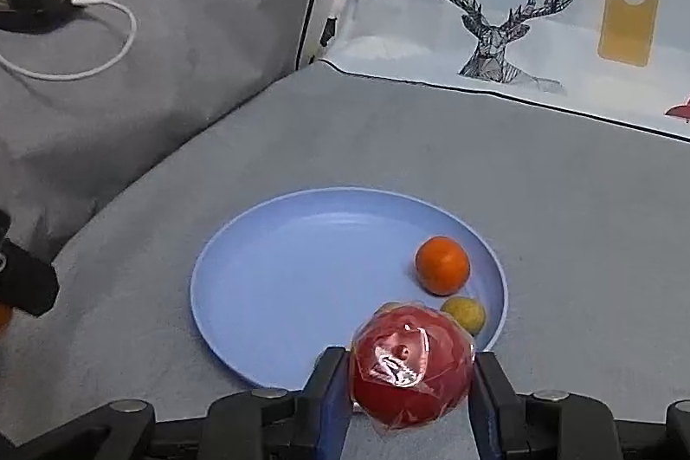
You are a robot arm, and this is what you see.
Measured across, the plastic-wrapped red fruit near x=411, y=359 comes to 0.025 meters.
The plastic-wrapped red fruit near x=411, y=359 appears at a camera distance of 0.130 meters.
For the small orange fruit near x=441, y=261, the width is 0.036 meters.
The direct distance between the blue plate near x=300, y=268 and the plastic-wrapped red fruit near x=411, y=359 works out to 0.310 meters.
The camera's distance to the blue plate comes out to 0.431 meters.
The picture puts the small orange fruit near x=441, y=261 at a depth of 0.412 meters.
